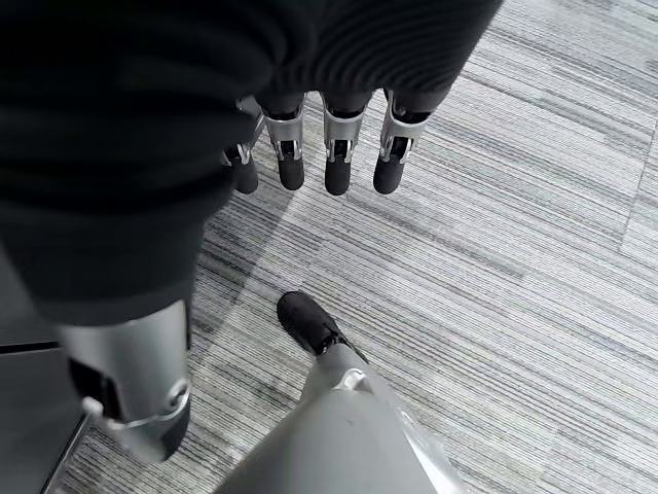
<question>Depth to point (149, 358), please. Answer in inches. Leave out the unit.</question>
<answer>3.1</answer>
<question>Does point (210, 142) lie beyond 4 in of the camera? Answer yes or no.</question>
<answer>No</answer>
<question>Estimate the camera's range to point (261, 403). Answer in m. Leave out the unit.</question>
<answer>0.537</answer>
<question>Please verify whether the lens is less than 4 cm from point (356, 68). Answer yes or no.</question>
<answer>No</answer>
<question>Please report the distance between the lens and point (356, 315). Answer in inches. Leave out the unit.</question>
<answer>21.9</answer>
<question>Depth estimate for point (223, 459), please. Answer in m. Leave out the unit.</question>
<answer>0.523</answer>
